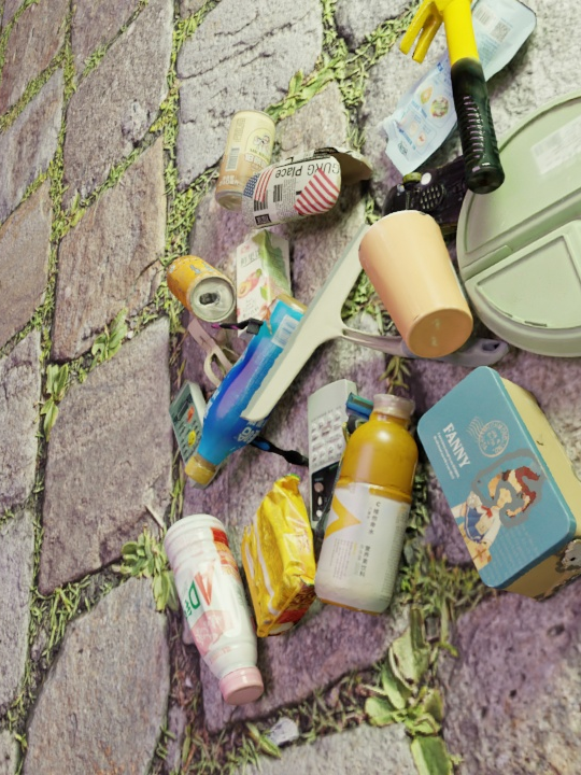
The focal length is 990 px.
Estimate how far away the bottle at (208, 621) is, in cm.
99.6
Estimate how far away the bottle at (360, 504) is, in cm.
86.4
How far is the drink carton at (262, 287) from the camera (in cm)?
111.2
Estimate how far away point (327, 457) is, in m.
0.901
